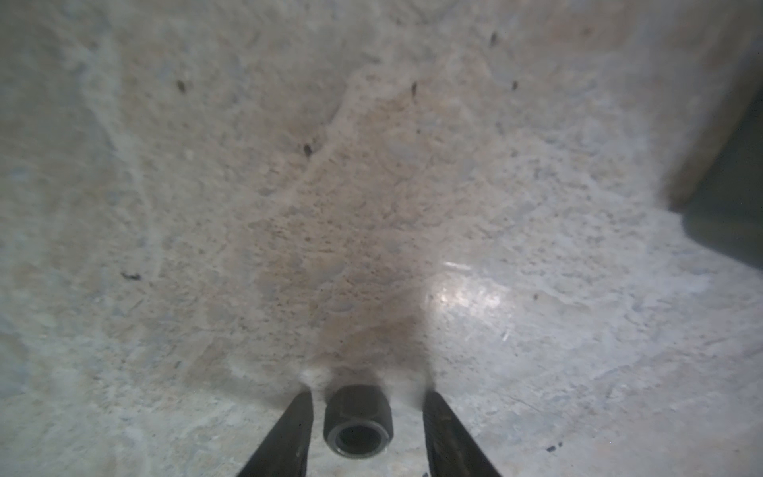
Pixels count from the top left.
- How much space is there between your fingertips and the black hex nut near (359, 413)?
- 1.1 cm
